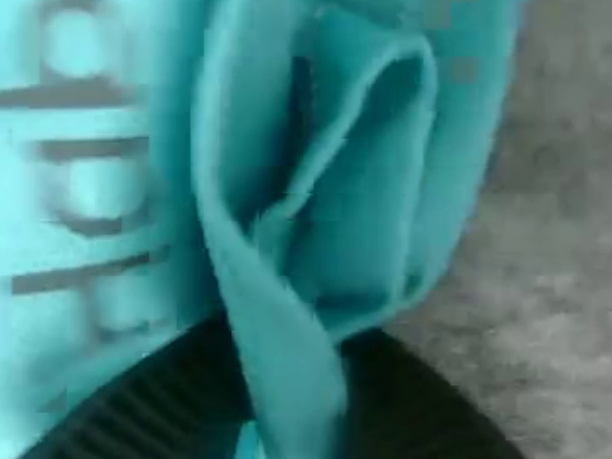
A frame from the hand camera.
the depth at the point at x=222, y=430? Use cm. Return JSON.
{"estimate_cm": 11}
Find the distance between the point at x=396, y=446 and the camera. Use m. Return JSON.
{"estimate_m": 0.10}
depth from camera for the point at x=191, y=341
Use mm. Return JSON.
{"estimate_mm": 117}
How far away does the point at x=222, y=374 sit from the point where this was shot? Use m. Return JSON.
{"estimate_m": 0.11}
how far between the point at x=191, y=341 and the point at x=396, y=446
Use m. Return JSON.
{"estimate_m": 0.04}
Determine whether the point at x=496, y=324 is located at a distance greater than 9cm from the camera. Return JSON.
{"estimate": true}
